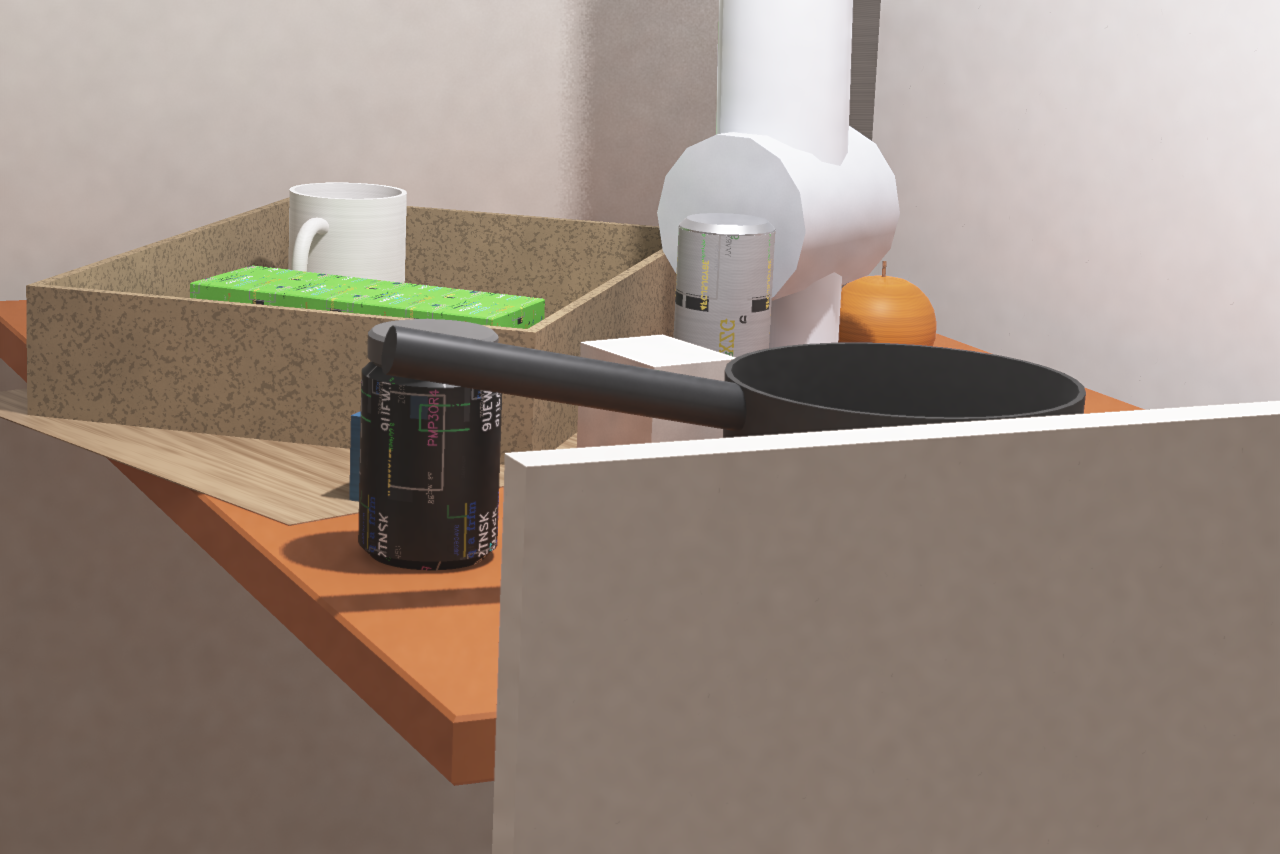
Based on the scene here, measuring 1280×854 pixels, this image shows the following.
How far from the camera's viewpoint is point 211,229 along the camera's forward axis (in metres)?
1.72

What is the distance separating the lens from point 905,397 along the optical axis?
1.33 m

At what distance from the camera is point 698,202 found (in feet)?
4.93

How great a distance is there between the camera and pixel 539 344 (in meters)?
1.43

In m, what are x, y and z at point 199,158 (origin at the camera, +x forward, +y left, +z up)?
(1.923, 0.321, 0.196)

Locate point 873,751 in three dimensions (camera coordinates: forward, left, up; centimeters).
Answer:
(101.8, -9.0, -12.5)

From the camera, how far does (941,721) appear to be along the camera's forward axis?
1029 millimetres

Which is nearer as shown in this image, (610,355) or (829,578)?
(829,578)

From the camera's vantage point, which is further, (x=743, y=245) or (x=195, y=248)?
(x=195, y=248)

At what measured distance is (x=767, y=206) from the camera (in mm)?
1478

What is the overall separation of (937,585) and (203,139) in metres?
1.04

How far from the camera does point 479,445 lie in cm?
122.6

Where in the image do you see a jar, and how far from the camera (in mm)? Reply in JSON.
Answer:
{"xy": [427, 462], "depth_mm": 1217}

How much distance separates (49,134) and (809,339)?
64.5 centimetres

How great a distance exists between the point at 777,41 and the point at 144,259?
42.2 centimetres

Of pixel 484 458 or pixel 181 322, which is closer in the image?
pixel 484 458

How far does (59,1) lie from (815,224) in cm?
66.0

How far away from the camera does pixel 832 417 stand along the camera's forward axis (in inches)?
46.18
